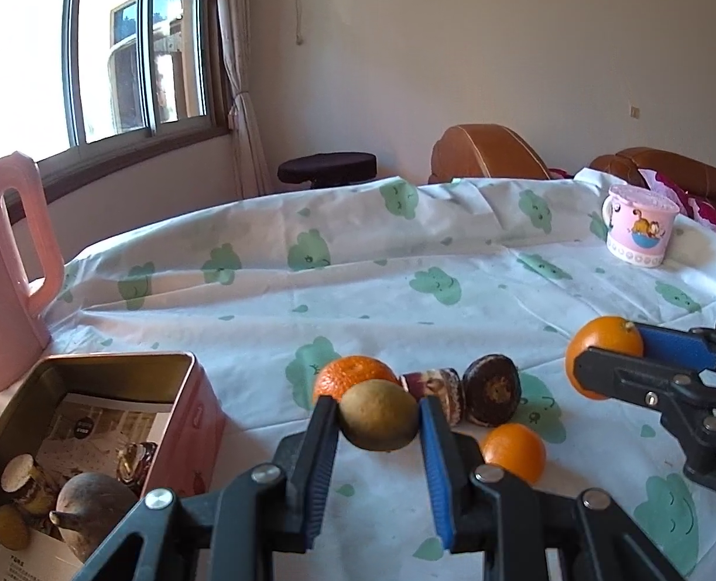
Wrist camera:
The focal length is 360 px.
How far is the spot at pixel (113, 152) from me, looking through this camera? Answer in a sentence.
I'd estimate 46.2 inches.

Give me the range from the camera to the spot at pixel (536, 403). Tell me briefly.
7.5 inches from the camera.

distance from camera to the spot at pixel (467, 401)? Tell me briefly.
About 7.0 inches.

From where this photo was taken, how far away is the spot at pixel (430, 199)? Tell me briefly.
Approximately 15.7 inches.

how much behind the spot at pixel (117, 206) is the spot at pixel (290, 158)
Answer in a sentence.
It's 47.8 inches deeper.

